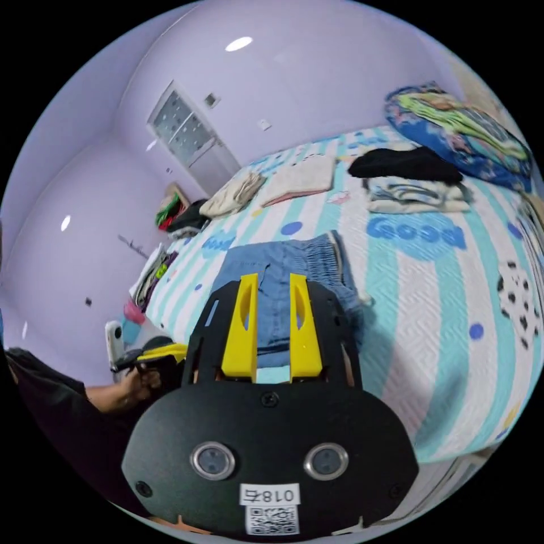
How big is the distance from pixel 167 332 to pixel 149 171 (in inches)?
107.59

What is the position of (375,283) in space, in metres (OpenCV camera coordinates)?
(0.158, 0.007, 0.218)

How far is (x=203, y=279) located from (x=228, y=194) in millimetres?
447

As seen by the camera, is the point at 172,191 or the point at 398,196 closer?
the point at 398,196

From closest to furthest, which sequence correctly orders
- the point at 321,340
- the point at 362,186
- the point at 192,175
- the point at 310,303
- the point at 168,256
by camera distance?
1. the point at 321,340
2. the point at 310,303
3. the point at 362,186
4. the point at 168,256
5. the point at 192,175

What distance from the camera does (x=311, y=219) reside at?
0.39 m

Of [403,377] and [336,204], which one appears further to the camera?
[336,204]

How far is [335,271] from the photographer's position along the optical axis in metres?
0.23

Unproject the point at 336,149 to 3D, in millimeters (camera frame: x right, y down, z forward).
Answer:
(325, -659, 628)

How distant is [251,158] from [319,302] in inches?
65.13

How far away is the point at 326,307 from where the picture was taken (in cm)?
8.8

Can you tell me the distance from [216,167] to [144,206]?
1334mm

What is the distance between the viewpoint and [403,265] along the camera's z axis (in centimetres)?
20.8

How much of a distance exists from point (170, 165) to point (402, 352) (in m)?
2.64

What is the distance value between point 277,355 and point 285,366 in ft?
0.07

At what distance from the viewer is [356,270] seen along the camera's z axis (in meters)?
0.25

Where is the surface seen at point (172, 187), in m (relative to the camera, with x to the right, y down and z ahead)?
(-1.494, -1.334, 1.865)

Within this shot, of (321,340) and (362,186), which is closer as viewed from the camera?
(321,340)

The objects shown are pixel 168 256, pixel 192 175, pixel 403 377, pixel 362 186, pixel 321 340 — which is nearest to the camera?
pixel 321 340

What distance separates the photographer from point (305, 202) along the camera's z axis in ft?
1.49

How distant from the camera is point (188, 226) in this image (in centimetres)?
74.6

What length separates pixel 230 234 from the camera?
56.6cm

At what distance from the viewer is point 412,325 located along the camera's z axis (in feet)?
0.52
